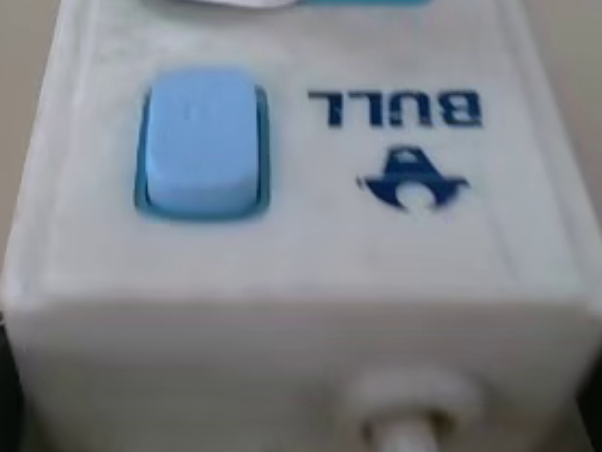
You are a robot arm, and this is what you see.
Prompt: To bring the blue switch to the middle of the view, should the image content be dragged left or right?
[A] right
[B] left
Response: A

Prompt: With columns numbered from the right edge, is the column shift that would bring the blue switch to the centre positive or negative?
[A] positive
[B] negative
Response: B

